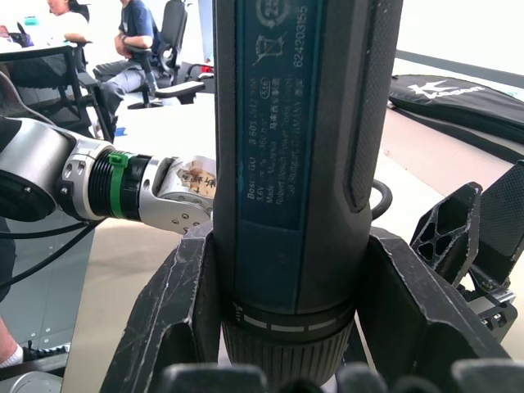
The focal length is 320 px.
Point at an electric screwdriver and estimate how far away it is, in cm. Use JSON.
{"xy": [304, 65], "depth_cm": 5.7}
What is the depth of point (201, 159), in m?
0.256
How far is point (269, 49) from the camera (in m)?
0.058
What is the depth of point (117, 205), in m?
0.244
